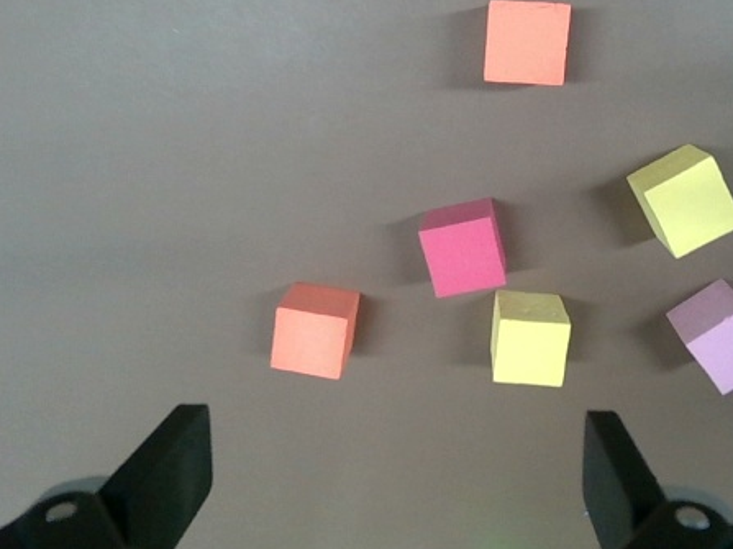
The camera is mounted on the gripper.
With a gradient filter shading the lower part of the frame, which of the orange block at (x=314, y=328) or the deep pink block at (x=459, y=238) receives heavier shading?
Answer: the orange block
After releasing the orange block at (x=314, y=328), which way in the camera image should the wrist move to get to the deep pink block at (x=459, y=238), left or right?
Answer: right
If the orange block at (x=314, y=328) and the deep pink block at (x=459, y=238) swapped places, would the orange block at (x=314, y=328) end up farther left in the picture?
Answer: no
